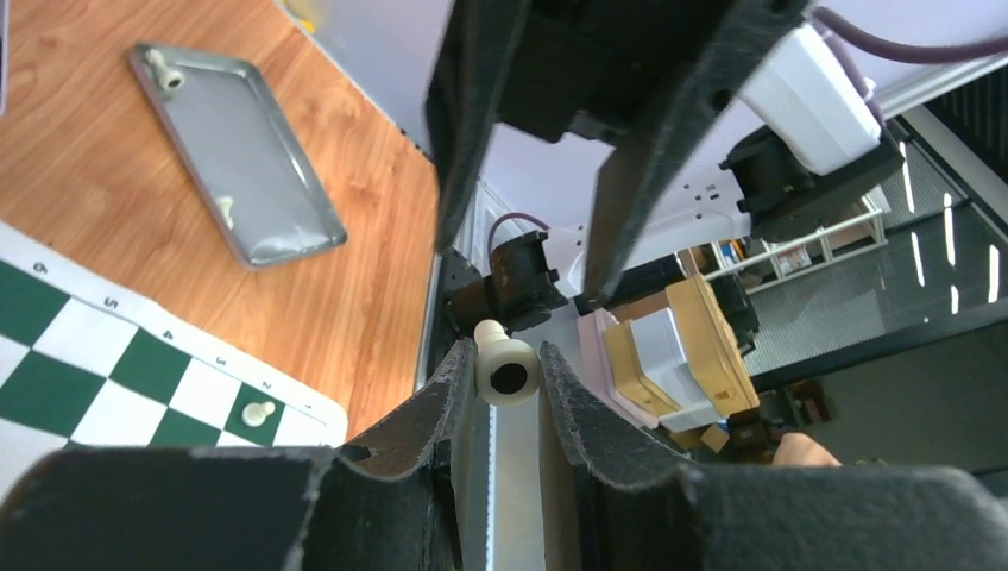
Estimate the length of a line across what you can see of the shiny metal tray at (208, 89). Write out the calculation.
Actual size: about 19.5 cm
Edges: (184, 49), (299, 256)
Size in the image = sqrt((299 - 184)^2 + (256 - 49)^2) = 237 px
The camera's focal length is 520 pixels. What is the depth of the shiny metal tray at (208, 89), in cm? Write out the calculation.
Distance = focal length * actual size / size in the image = 520 * 19.5 / 237 = 42.8 cm
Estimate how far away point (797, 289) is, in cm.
435.2
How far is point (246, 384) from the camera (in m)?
0.362
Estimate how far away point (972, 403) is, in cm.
365.6
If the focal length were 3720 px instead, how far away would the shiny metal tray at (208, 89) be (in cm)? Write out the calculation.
Distance = focal length * actual size / size in the image = 3720 * 19.5 / 237 = 306.1 cm
